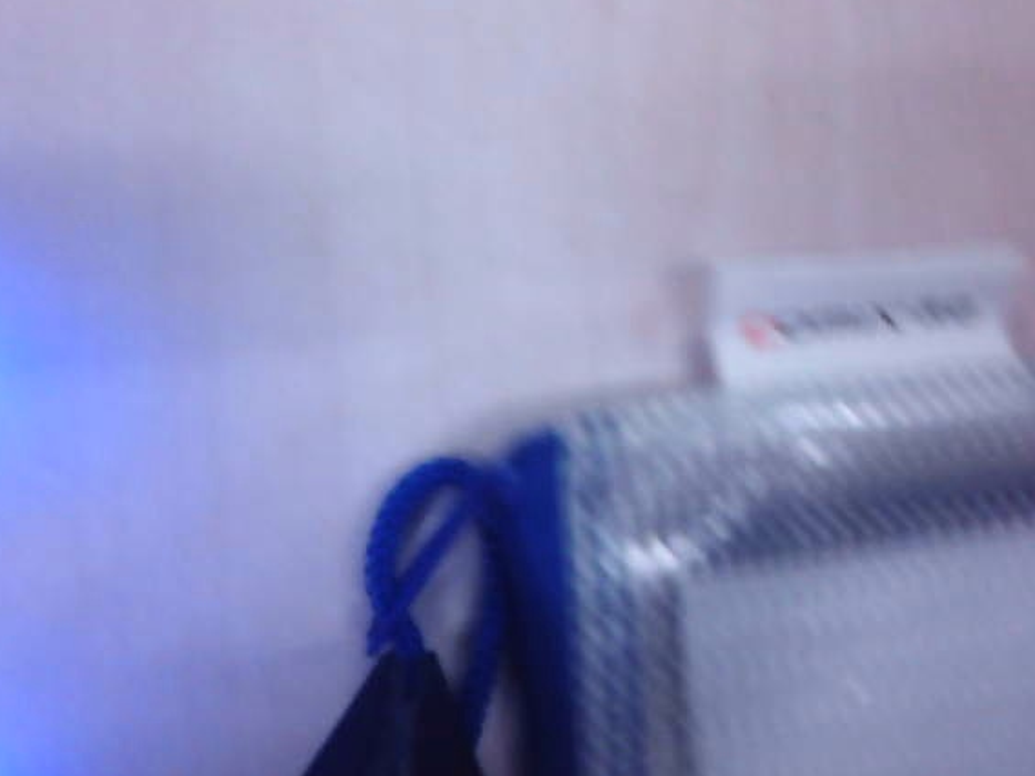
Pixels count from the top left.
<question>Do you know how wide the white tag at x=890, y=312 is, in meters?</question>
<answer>0.016</answer>
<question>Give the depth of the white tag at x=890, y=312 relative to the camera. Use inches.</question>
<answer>4.5</answer>
